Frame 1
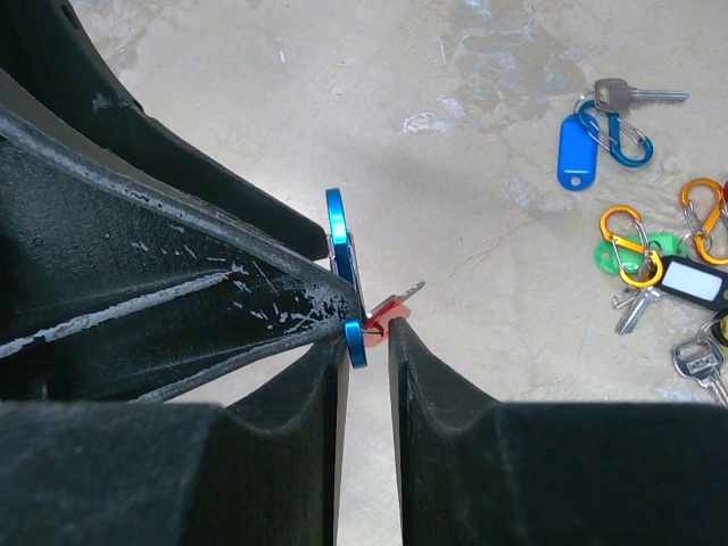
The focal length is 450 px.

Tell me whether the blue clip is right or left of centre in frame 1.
right

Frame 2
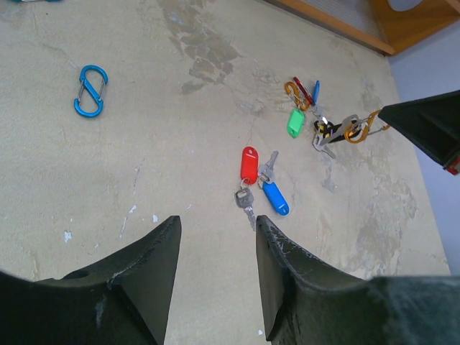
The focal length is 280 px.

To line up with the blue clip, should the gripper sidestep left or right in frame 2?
left

